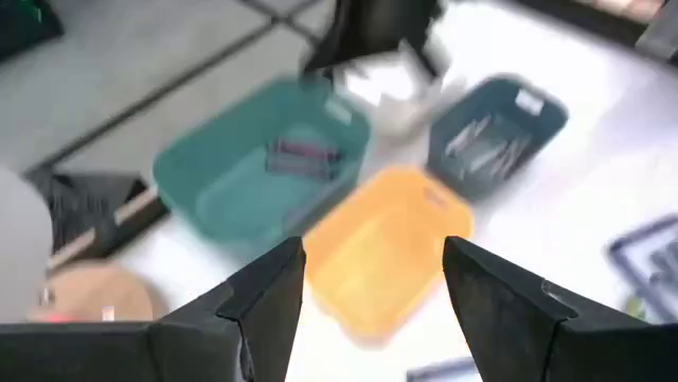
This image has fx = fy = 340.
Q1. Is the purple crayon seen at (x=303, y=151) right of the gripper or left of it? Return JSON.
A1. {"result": "left"}

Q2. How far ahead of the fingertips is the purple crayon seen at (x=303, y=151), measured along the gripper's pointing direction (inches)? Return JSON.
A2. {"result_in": 12.8}

